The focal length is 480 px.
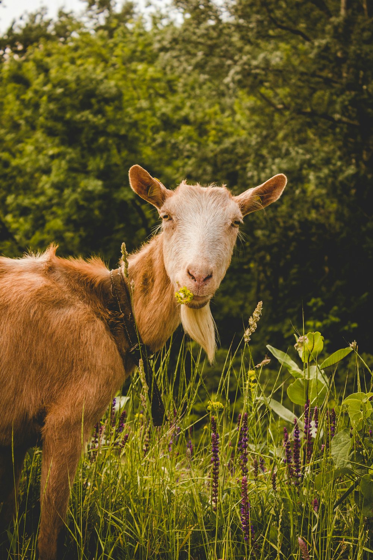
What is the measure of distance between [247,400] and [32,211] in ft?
26.2

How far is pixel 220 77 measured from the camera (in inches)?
359

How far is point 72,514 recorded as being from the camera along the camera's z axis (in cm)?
233

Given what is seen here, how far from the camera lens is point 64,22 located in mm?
16125

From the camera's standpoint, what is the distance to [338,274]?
8.98 meters

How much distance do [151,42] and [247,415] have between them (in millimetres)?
12828

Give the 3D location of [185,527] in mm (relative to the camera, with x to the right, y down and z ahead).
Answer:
(-5, 1278, 2473)

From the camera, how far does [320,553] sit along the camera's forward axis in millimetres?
2172

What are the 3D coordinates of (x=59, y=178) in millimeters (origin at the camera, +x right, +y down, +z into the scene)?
(-2308, -1847, 8688)

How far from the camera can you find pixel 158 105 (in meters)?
10.7

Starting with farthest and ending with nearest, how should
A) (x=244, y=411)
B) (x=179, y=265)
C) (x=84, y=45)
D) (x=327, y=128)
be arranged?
(x=84, y=45) → (x=327, y=128) → (x=179, y=265) → (x=244, y=411)

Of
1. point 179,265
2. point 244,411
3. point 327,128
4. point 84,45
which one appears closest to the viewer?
point 244,411

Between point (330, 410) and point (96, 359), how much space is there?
4.43 feet

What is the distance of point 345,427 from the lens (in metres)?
2.25

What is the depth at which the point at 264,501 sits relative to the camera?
8.28 feet

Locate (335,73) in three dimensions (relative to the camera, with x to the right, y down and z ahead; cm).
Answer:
(259, -359, 832)

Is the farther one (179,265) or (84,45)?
(84,45)

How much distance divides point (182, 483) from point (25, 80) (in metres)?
10.5

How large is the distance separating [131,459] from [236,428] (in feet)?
2.10

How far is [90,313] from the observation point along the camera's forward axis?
271cm

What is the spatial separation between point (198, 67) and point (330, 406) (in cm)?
665

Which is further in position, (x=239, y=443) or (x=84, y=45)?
(x=84, y=45)

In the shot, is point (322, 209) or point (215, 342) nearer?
point (215, 342)
